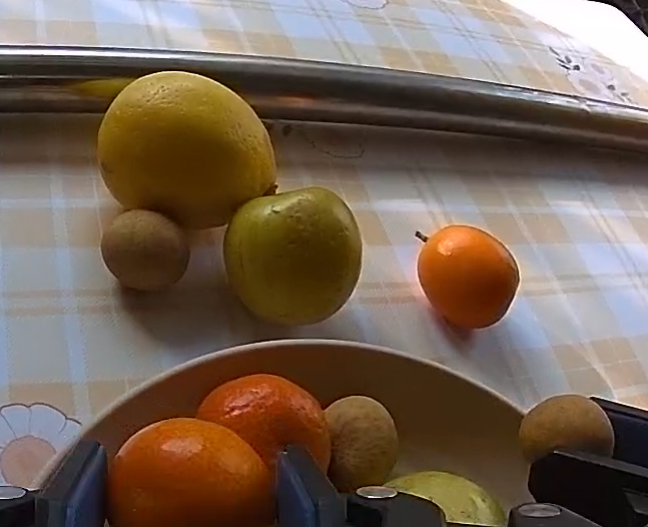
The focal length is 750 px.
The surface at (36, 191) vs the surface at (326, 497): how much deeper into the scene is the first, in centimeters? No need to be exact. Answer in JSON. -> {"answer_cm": 15}
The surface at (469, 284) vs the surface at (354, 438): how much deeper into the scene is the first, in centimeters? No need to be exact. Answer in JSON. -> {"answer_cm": 7}
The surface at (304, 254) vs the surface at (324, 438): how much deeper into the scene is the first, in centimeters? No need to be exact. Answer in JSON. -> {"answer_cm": 4}
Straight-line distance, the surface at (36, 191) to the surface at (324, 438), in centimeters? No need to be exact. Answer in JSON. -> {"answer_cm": 15}
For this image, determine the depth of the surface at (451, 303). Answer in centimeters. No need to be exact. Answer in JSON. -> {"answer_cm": 28}
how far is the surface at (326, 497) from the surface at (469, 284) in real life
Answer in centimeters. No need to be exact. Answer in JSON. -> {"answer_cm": 17}
